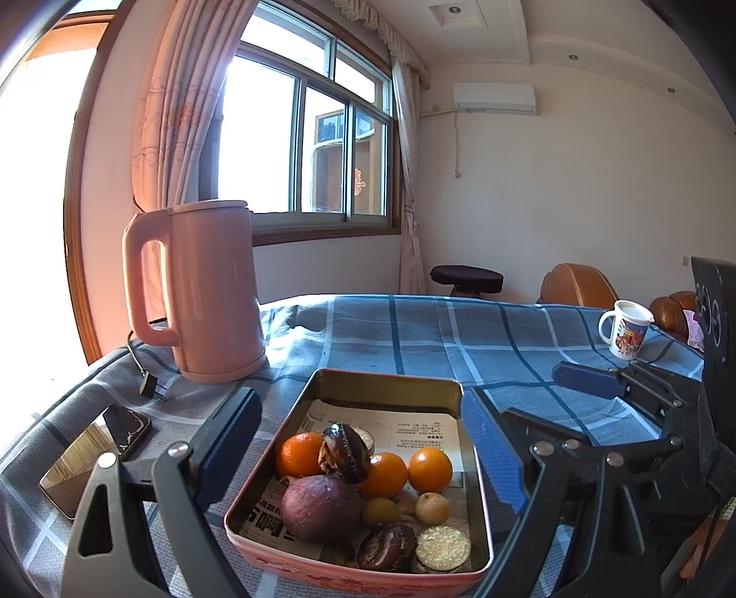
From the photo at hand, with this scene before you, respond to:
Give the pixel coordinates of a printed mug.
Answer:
(626, 336)

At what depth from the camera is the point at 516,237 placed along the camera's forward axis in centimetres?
220.1

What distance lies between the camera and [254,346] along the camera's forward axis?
366 mm

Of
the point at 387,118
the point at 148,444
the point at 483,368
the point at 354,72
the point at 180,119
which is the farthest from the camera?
the point at 387,118

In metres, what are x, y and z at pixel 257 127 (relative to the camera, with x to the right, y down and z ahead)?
(-0.514, -0.943, 1.122)

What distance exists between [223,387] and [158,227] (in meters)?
0.21

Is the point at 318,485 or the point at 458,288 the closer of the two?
the point at 318,485

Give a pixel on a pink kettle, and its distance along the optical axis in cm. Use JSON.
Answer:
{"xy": [212, 295], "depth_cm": 31.2}

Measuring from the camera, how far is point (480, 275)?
203.9cm

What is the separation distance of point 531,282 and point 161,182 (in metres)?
2.72

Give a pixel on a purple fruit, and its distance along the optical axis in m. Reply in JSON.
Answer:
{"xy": [320, 508], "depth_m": 0.132}

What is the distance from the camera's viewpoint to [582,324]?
45.4cm

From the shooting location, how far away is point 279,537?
0.467ft

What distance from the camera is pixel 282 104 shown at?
1194mm

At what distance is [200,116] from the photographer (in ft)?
2.23

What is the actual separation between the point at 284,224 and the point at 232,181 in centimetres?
37.9

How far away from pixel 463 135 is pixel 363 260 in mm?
1631

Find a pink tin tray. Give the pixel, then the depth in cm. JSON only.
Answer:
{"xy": [391, 384], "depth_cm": 28.3}

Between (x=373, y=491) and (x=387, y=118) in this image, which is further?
(x=387, y=118)

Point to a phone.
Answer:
[92, 456]

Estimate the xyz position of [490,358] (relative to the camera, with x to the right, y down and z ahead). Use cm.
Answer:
(20.1, 6.7, 39.8)

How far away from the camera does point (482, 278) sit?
1.98 m

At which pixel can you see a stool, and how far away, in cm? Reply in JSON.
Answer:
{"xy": [467, 278], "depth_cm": 201.8}
